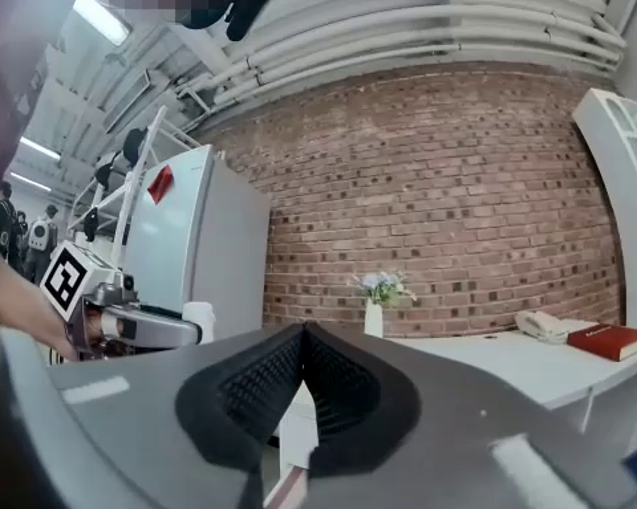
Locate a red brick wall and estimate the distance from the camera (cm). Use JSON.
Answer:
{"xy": [451, 187], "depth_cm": 90.9}

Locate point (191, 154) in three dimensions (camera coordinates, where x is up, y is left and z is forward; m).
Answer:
(0.406, 0.523, 0.674)

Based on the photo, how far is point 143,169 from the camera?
948 mm

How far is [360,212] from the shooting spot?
41.63 inches

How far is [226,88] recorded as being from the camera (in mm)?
1351

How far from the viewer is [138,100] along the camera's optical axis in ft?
3.934

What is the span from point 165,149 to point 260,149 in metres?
0.702

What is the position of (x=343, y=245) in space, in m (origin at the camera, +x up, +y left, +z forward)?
(0.045, -0.131, 1.064)

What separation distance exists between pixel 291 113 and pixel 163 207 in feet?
3.987

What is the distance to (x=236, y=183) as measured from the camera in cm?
84.9

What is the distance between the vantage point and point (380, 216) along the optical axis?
101.9 cm

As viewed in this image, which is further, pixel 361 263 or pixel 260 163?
pixel 260 163

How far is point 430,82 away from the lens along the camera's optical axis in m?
0.995

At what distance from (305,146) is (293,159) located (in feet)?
0.408

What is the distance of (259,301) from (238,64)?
5.520 feet

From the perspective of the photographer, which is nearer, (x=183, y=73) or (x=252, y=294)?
(x=252, y=294)

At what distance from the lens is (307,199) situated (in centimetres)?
117.2

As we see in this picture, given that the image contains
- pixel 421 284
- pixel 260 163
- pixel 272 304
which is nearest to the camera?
pixel 421 284
